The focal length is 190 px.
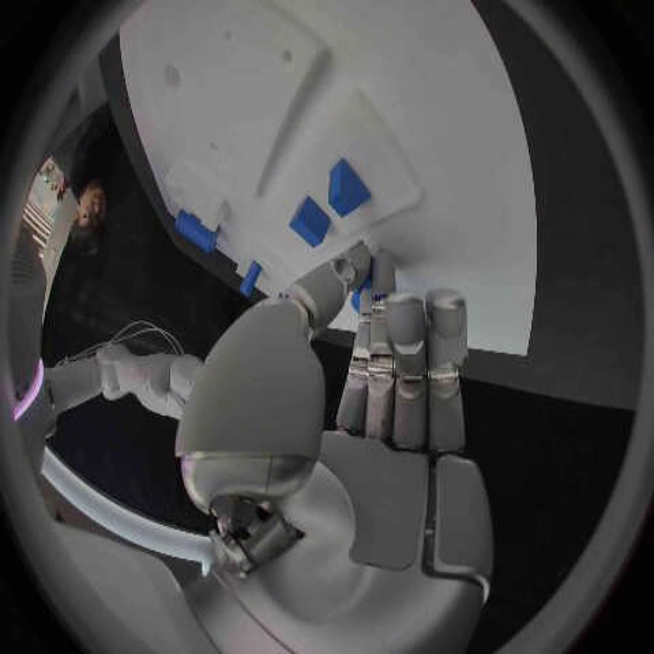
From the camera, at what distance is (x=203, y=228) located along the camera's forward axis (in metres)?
0.216

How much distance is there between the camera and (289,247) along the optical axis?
18.2 centimetres

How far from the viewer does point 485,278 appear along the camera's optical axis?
9.4 centimetres

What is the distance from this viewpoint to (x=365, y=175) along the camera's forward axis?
0.077m

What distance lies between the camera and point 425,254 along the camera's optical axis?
0.108 metres

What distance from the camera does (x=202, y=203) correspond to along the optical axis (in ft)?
0.469

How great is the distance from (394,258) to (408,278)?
2.0 cm

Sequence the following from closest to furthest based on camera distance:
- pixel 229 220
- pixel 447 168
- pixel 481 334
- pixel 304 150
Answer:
pixel 447 168
pixel 304 150
pixel 481 334
pixel 229 220

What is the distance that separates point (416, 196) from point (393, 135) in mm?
26

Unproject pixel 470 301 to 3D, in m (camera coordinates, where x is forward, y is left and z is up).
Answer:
(0.118, -0.109, 0.016)

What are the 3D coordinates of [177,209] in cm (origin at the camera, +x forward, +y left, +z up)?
(21.3, 24.7, 15.4)

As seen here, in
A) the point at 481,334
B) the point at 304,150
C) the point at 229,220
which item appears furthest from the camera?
the point at 229,220

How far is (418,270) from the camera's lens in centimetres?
12.3

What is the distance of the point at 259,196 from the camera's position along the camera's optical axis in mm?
132

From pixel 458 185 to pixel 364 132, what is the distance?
0.048m

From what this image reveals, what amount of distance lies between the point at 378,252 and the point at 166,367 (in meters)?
0.393

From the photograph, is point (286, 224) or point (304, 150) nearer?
point (304, 150)

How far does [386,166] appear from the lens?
70mm

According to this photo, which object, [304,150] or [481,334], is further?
[481,334]

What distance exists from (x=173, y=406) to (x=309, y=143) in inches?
15.09

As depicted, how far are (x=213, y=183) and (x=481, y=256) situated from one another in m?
0.221

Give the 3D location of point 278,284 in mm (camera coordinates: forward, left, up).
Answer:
(266, 77, 53)
